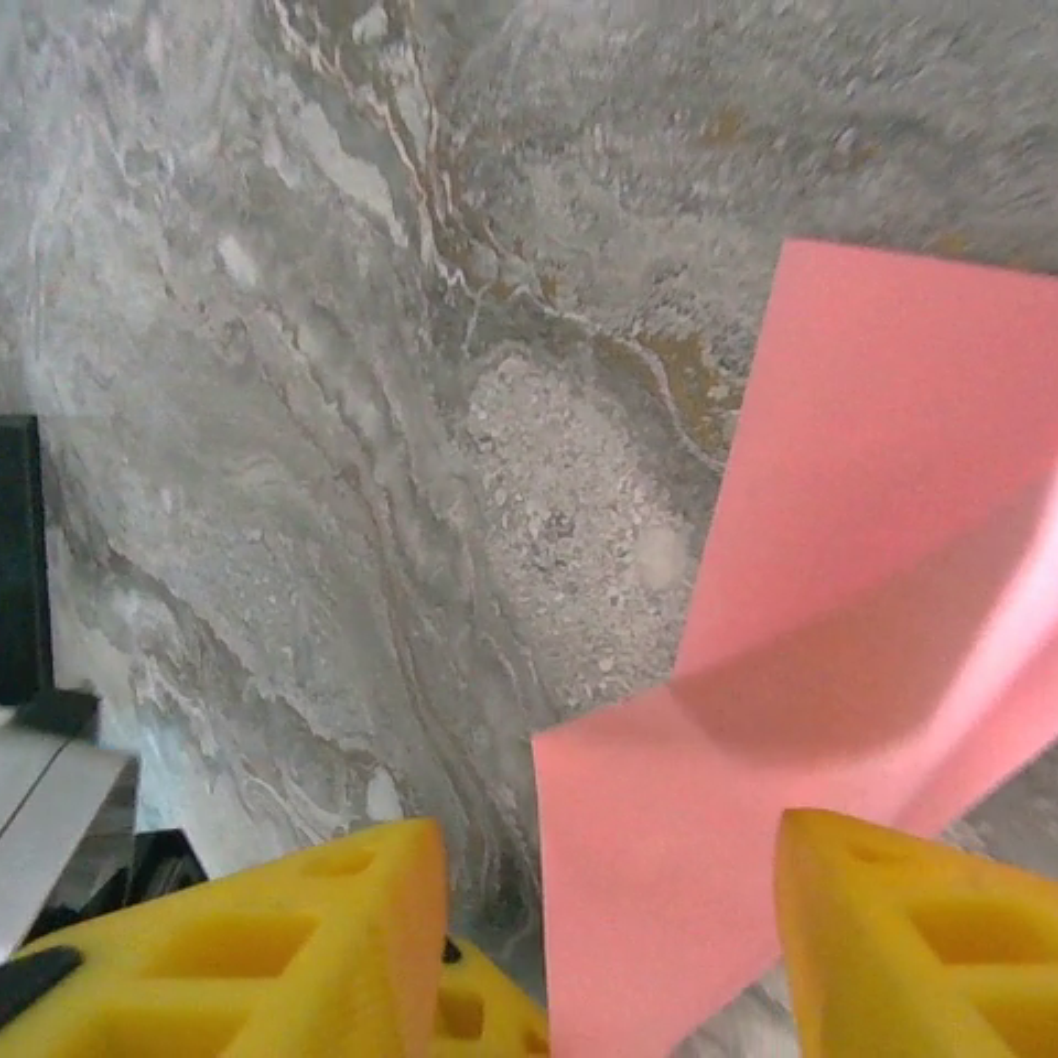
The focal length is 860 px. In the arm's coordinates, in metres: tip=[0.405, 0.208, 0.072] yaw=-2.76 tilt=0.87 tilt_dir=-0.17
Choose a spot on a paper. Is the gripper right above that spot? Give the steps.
Paper: pixel (1003, 479)
Spot straight below the gripper: (863, 750)
Offset right in the image ≈ 0.021 m
Offset up in the image ≈ 0.040 m
Image right, in the arm's axes = (cos(yaw), sin(yaw)) = (cos(-2.76), sin(-2.76)) = (-0.928, -0.372)
Image up, in the arm's axes = (-sin(yaw), cos(yaw)) = (0.372, -0.928)
Move = offset right · image right + offset up · image up = 0.021 · (-0.928, -0.372) + 0.040 · (0.372, -0.928) = (-0.005, -0.045) m
New position = tip + move = (0.405, 0.208) + (-0.005, -0.045) = (0.400, 0.163) m
Length of the move = √((-0.005)² + (-0.045)²) = 0.045 m
Lined up (within 0.02 m)? 0.045 ≥ 0.02, so no
